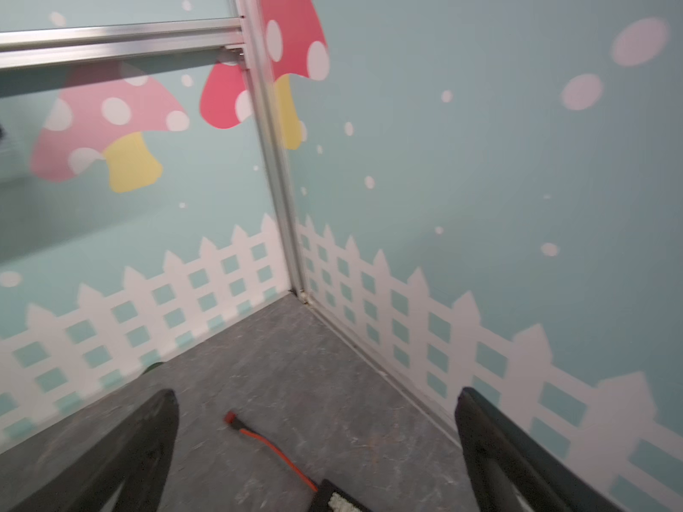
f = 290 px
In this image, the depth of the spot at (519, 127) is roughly 8.2 inches.
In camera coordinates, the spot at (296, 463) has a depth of 12.9 inches.
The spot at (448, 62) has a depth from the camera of 8.8 inches.
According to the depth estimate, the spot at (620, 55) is 6.4 inches from the camera.
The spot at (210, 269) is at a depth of 20.5 inches.
